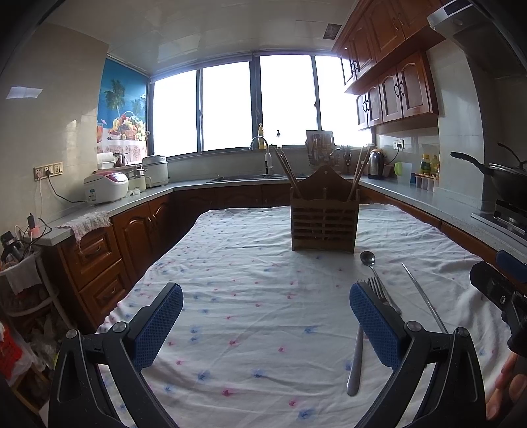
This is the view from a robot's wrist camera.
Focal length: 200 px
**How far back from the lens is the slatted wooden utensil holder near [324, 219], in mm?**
413mm

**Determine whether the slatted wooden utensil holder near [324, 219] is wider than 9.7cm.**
yes

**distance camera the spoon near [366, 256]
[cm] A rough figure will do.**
37cm

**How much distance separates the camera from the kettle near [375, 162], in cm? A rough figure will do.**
138cm

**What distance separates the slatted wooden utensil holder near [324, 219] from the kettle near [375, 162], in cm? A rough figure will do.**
131cm

